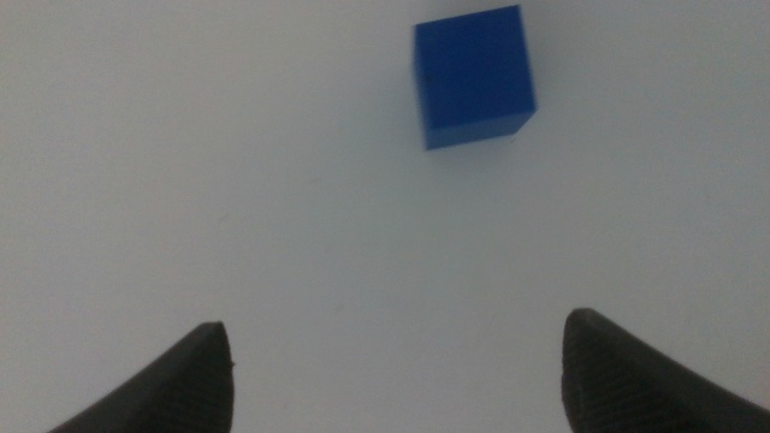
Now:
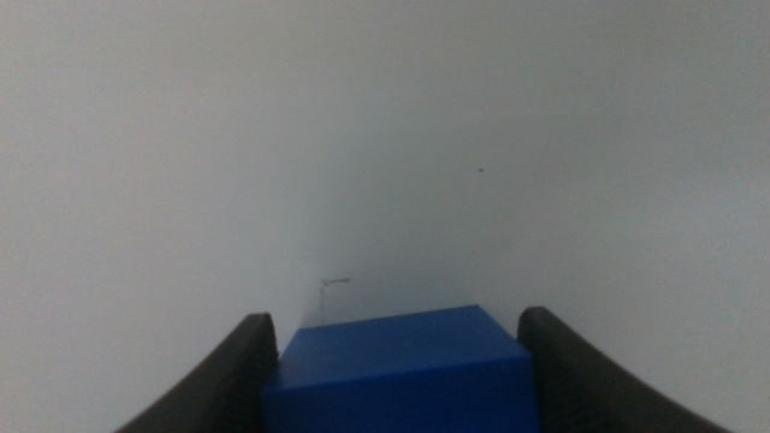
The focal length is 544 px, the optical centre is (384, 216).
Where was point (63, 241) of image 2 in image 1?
[284, 22]
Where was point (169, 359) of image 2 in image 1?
[336, 78]
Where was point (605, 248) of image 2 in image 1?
[560, 19]
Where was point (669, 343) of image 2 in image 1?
[596, 67]
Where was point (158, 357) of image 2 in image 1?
[331, 77]
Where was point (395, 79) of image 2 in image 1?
out of view
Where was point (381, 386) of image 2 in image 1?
[448, 27]
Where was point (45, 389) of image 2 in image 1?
[276, 93]
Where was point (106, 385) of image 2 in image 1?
[306, 91]
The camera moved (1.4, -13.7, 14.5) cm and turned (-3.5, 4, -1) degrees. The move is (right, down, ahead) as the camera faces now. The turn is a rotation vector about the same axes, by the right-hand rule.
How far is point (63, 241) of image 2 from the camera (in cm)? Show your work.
Same point in image 1: (284, 22)
Lens distortion: small
Without the rotation = (284, 22) rotated by (3.5, -4, 1) degrees = (245, -22)
Shift in y = -22 − 241 = -263 px
Pixels from centre = -22 − 216 = -238 px
Depth = (focal length × move down − pixels from centre × move ahead) / shift = (544 × (-13.7) − (-238) × 14.5) / (-263) = (-7452.8 − (-3451)) / (-263) = -4001.8 / (-263) = 15.2 cm
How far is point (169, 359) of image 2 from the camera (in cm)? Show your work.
Same point in image 1: (336, 78)
Lens distortion: small
Without the rotation = (336, 78) rotated by (3.5, -4, 1) degrees = (299, 39)
Shift in y = 39 − 359 = -320 px
Pixels from centre = 39 − 216 = -177 px
Depth = (focal length × move down − pixels from centre × move ahead) / shift = (544 × (-13.7) − (-177) × 14.5) / (-320) = (-7452.8 − (-2566.5)) / (-320) = -4886.3 / (-320) = 15.3 cm
